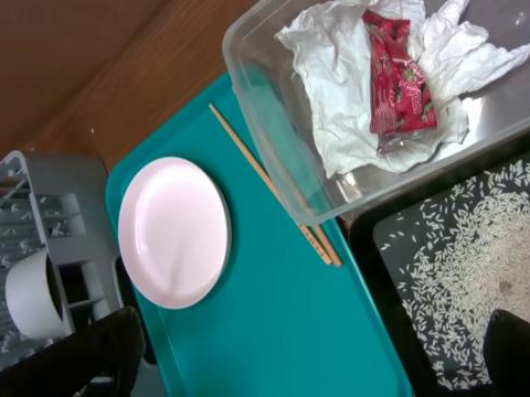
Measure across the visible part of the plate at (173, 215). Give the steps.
Real size ≈ 18.9 cm
Edge pixels: (174, 158), (174, 308)
Size in the image = 308 - 158 = 150 px
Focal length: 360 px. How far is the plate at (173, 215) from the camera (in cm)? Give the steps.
Depth = focal length × real size / size in the image = 360 × 18.9 / 150 = 45.4 cm
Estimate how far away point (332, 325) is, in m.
0.36
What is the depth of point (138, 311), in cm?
47.2
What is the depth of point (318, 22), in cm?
31.8
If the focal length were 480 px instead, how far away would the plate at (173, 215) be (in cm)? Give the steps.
Depth = focal length × real size / size in the image = 480 × 18.9 / 150 = 60.5 cm
